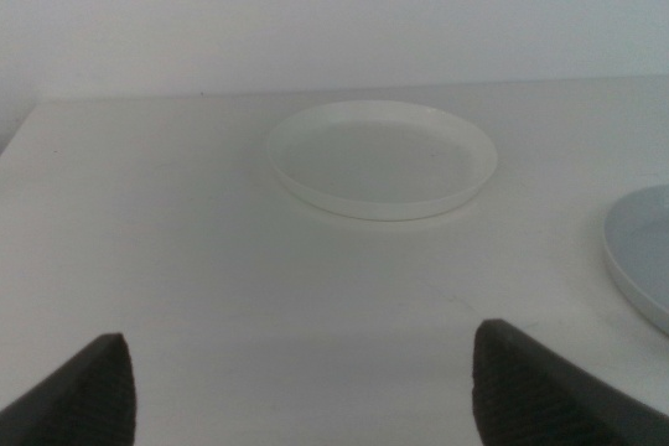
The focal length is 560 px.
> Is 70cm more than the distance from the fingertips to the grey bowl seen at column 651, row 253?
yes
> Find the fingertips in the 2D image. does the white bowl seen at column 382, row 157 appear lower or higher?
higher
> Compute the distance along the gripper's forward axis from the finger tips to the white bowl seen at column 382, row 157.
36.8cm
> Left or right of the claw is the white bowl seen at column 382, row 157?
right
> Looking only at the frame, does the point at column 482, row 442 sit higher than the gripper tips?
no
